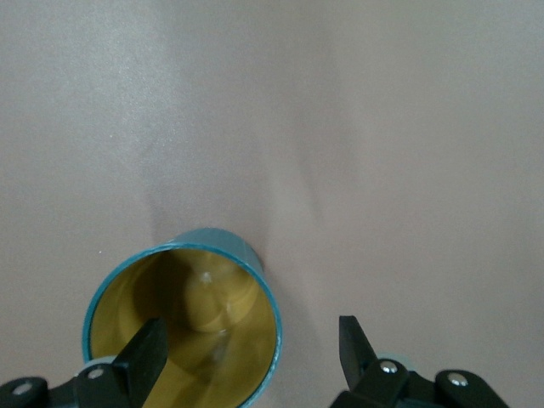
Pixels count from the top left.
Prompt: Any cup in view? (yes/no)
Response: Yes

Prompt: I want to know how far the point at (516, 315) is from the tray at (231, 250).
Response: Tray not found

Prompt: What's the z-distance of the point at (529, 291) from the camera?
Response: Around 0.25 metres

